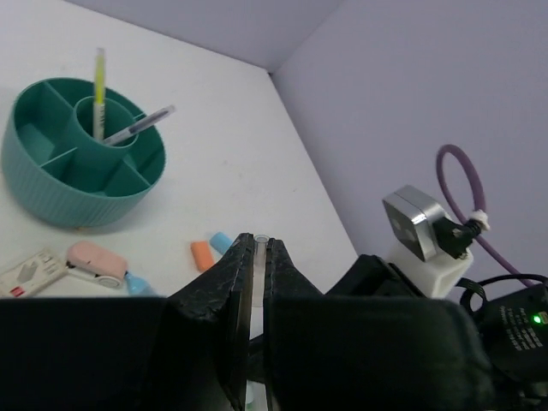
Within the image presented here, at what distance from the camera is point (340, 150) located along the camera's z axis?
0.831 meters

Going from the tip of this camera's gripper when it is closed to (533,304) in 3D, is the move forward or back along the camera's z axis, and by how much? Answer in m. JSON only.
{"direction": "forward", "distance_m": 0.069}

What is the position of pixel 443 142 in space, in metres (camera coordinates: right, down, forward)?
(0.347, -0.136, 0.686)

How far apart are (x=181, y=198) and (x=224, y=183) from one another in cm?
10.0

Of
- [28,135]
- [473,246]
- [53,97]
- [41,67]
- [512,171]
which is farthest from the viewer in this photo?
[473,246]

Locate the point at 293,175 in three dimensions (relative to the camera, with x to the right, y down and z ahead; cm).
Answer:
(4.3, -7.4, 74.8)

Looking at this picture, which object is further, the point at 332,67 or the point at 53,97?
the point at 332,67

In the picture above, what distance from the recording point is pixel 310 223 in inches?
27.74

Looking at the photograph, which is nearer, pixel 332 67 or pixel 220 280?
pixel 220 280

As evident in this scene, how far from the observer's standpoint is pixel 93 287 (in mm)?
364

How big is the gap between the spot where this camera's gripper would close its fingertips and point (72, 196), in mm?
244

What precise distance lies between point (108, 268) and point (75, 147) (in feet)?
0.415

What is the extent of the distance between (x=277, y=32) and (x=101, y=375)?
88.3 centimetres

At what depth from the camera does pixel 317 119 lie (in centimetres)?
86.4

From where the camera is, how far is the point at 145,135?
0.408 metres

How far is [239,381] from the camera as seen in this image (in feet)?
0.265

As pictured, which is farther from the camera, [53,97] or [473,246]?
[473,246]

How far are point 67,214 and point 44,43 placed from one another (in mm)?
293

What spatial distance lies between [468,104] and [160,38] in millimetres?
616

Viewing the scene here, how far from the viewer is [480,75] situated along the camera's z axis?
0.634m

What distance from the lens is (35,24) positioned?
18.48 inches

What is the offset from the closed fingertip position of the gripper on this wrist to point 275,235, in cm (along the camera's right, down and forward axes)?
(0.8, 3.3, 46.2)

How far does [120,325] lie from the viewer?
0.032 metres

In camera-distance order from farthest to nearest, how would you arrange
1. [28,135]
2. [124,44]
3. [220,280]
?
[124,44]
[28,135]
[220,280]

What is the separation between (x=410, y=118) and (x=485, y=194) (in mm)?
218

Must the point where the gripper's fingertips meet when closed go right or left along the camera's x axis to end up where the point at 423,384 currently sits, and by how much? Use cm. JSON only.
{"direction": "right", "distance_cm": 1.9}

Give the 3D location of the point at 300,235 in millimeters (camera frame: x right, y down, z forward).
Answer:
(51, 53, 662)
